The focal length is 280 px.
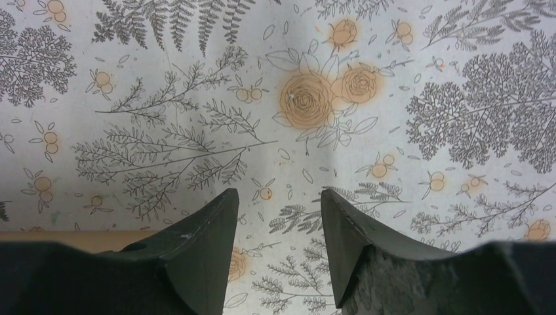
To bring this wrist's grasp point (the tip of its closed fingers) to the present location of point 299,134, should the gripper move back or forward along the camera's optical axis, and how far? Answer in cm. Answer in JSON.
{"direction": "forward", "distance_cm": 6.7}

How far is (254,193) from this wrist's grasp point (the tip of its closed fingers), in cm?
7.4

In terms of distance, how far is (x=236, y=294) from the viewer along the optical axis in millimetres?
228

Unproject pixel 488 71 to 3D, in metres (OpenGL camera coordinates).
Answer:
(0.158, 0.067, -0.213)

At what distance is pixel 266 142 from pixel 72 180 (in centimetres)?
15.3

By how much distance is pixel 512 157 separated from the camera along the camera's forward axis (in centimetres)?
21.9

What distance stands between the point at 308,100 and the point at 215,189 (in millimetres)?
99

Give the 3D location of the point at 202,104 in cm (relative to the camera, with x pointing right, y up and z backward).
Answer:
(-5.9, 4.3, -21.3)

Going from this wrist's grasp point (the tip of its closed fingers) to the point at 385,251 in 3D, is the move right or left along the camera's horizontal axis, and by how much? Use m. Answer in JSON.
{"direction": "right", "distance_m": 0.026}

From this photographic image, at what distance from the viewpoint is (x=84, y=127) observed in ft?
0.700

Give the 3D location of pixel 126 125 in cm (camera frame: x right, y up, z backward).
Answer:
(-11.7, 2.7, -21.4)

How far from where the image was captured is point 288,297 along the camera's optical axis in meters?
0.228

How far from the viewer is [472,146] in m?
0.218

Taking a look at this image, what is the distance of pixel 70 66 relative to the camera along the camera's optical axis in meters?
0.209

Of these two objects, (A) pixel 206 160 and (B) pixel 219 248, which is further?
(A) pixel 206 160

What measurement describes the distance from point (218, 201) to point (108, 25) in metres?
0.176

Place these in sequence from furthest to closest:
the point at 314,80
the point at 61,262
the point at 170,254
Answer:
the point at 314,80 → the point at 170,254 → the point at 61,262

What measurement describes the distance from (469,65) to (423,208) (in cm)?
11.4

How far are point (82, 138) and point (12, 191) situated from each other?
0.069 metres

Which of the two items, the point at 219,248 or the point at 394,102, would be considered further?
the point at 394,102

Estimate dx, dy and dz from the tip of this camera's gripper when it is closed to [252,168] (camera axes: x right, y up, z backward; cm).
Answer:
(-2.1, 1.2, -6.9)

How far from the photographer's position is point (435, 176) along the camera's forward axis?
22.0 cm

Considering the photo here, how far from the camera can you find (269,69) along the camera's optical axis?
0.211 metres

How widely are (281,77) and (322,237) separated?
12.8cm

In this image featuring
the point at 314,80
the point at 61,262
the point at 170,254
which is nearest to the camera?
the point at 61,262

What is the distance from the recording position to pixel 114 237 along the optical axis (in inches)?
8.74
